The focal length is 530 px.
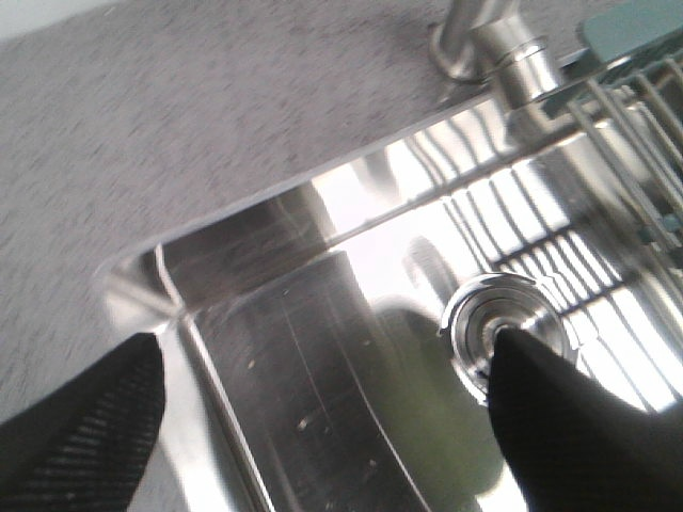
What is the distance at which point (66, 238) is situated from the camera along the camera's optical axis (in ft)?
1.084

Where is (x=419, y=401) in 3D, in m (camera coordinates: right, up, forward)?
(0.073, -0.137, 0.428)

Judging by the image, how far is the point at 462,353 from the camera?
0.487 m

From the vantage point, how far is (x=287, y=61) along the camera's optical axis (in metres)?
0.378

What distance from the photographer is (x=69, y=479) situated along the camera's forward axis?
0.079 meters

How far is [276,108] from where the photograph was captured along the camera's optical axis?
0.366 meters

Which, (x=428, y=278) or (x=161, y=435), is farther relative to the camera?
(x=428, y=278)

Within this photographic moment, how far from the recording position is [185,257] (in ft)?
1.090

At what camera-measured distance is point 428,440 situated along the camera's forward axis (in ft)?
1.380

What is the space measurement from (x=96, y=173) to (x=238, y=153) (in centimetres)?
9.2

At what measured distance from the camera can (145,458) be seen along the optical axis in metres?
0.109

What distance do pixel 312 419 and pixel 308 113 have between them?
0.792 feet

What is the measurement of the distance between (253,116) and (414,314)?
0.213 metres

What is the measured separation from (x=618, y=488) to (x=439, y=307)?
0.422 meters

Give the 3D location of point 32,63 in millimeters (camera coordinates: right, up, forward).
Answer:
(-200, 115, 358)

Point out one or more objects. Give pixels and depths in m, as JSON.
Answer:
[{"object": "round steel drain", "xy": [480, 322], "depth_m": 0.506}, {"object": "grey speckled counter", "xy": [215, 118], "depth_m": 0.361}]

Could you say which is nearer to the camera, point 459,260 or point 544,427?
point 544,427

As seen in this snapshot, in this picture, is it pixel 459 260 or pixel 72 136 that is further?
pixel 459 260
